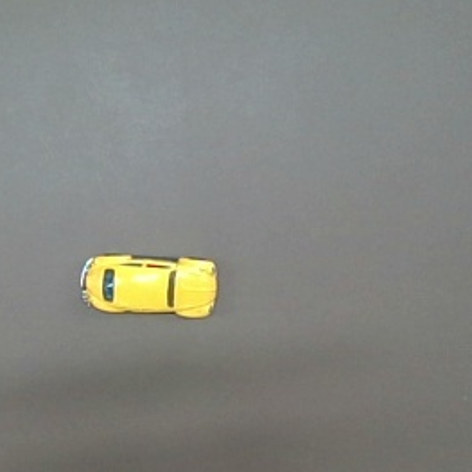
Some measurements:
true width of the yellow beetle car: 1.8 in
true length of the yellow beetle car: 4.3 in
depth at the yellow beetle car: 21.7 in
